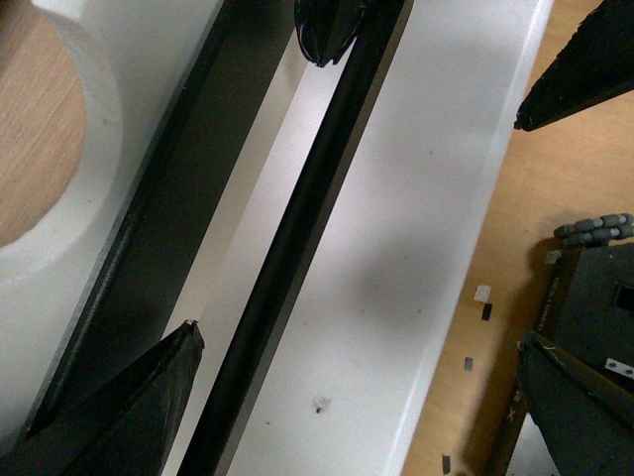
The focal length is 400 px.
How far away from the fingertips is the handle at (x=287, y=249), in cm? The distance from the fingertips to the handle at (x=287, y=249) is 2.7 cm.
